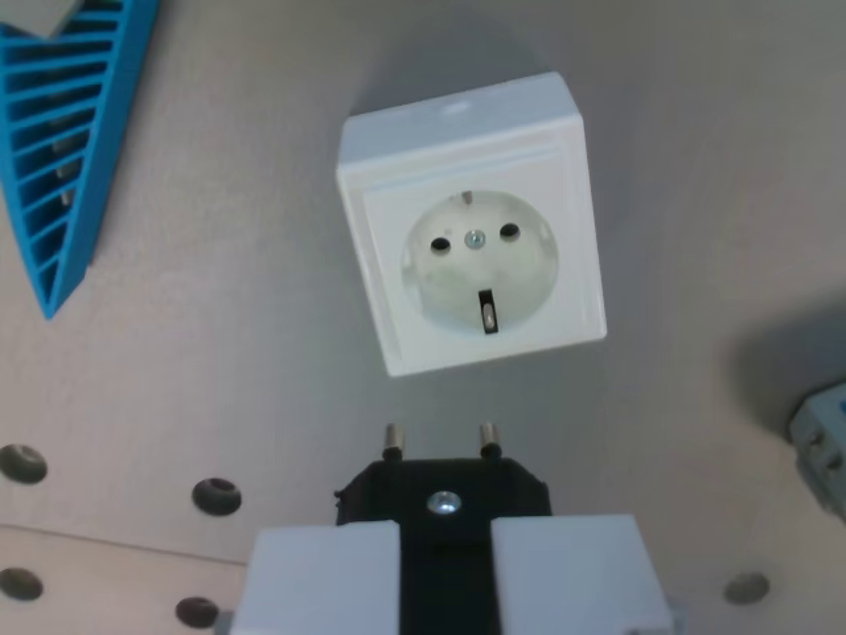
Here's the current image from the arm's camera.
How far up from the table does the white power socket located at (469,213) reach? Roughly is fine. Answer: 5 cm
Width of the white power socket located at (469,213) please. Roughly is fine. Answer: 6 cm
